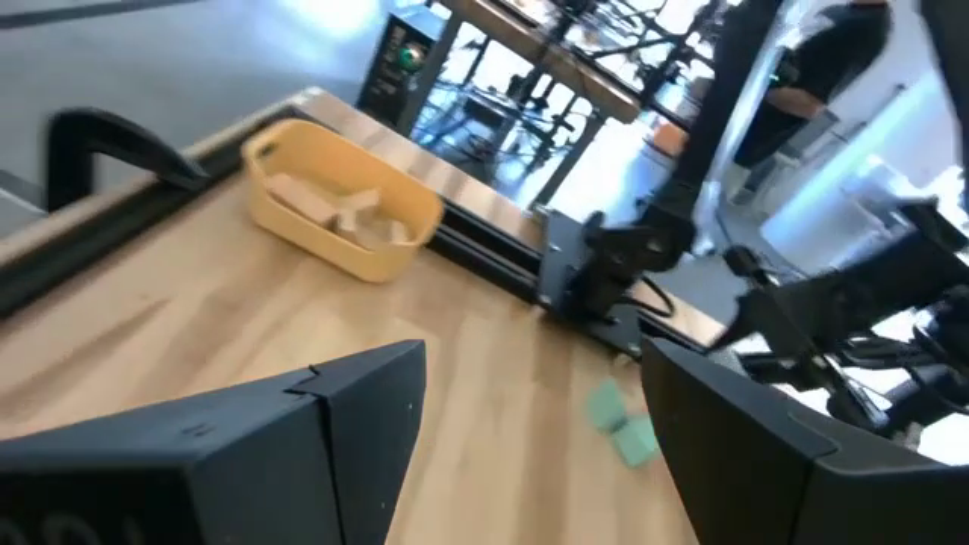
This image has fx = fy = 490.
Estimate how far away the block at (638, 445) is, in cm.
39.9
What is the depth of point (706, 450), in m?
0.080
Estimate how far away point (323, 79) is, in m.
2.428
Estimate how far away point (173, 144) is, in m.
1.608
